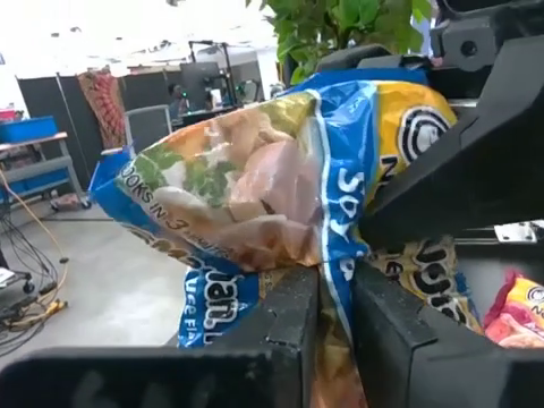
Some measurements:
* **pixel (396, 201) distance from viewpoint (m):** 0.10
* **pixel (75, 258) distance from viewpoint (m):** 3.17
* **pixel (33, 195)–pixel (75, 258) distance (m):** 1.51
